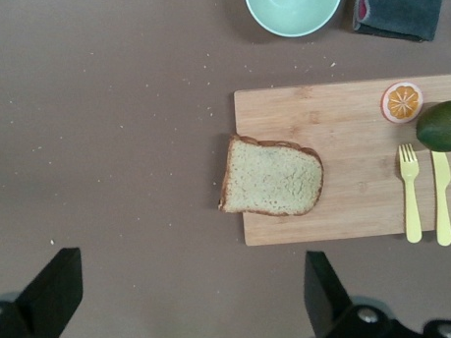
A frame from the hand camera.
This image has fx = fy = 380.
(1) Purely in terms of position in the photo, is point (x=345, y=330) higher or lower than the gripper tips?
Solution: In the photo, point (x=345, y=330) appears lower than the gripper tips.
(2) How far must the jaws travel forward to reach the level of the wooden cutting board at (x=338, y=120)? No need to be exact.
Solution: 378 mm more.
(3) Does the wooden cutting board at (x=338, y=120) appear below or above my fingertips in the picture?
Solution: The wooden cutting board at (x=338, y=120) appears above the fingertips in the picture.
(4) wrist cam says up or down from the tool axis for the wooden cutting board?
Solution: Up, in the image.
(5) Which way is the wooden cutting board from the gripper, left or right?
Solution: Right.
